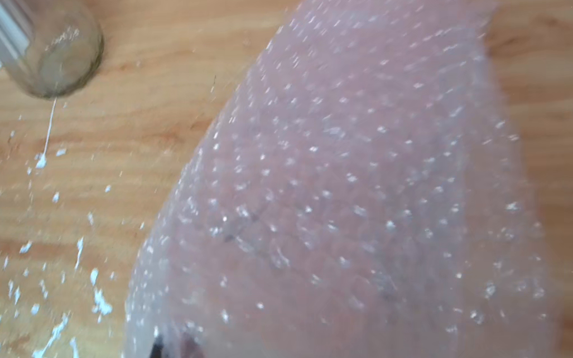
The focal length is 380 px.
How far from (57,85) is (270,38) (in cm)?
21.3

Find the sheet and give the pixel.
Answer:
(348, 190)

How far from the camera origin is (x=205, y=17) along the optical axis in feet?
1.181

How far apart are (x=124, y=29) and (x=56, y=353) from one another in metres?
0.296

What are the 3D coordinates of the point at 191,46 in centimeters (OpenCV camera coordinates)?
(-9.1, -12.0, 34.5)

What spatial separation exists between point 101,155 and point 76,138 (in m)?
0.038

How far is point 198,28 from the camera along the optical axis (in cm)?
35.3

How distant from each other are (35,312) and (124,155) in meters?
0.133

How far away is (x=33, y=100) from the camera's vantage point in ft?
1.107

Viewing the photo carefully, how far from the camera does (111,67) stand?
1.131ft

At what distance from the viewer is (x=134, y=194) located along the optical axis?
0.934ft

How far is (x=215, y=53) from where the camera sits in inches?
13.32

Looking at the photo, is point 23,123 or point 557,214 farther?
point 23,123

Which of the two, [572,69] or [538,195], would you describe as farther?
[572,69]

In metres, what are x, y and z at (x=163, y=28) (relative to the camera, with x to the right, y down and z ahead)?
(-0.125, -0.145, 0.359)

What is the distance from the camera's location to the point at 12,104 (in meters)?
0.338

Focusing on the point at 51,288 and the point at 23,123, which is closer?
the point at 51,288

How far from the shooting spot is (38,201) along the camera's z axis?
0.288 meters
